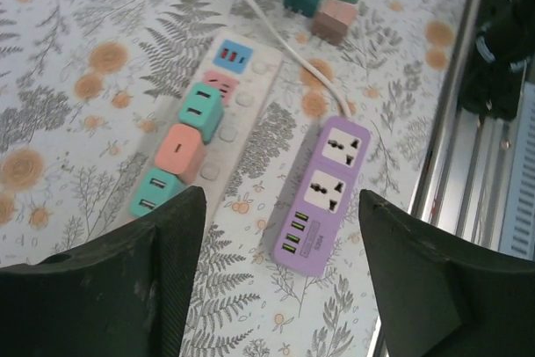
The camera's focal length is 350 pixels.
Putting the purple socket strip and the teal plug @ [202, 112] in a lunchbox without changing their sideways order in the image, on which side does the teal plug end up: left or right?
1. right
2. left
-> 2. left
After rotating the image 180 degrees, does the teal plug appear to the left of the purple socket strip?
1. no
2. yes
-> 1. no
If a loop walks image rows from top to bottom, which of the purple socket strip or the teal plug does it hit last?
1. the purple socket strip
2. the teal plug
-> 1. the purple socket strip
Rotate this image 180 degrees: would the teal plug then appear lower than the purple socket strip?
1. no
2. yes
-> 2. yes
